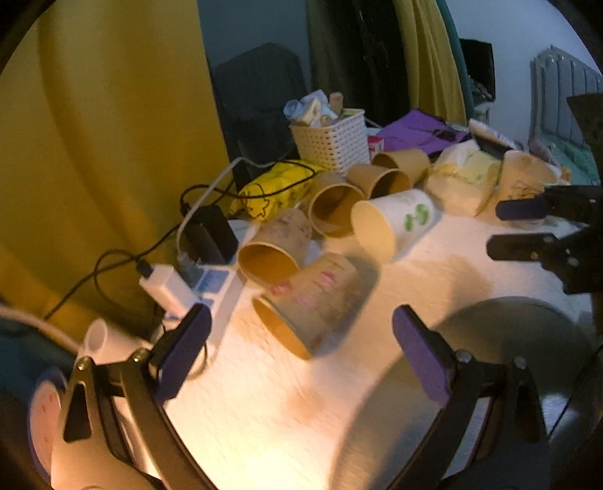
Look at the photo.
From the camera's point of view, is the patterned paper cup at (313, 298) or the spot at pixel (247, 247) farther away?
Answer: The spot at pixel (247, 247) is deeper.
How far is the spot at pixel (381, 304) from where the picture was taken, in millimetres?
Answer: It's roughly 212 millimetres from the lens.
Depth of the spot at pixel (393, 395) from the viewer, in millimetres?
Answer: Approximately 144 millimetres.
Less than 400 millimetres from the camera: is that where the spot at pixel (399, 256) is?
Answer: yes
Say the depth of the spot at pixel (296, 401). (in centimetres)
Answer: Estimated at 16.3 centimetres.
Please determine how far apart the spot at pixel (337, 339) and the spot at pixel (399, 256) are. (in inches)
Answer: Around 4.7 inches.
